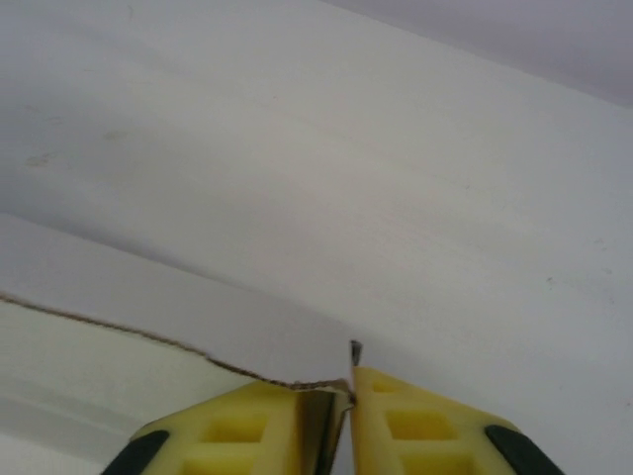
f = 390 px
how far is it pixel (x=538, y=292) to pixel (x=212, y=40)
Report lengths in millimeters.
~395 millimeters
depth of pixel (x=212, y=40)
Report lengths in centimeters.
~41 centimeters
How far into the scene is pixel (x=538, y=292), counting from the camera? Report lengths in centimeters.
~26 centimeters
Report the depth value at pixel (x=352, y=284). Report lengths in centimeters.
~24 centimeters
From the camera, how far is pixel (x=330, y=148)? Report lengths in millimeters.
~324 millimeters
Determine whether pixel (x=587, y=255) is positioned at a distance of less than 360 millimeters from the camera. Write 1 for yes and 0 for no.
1
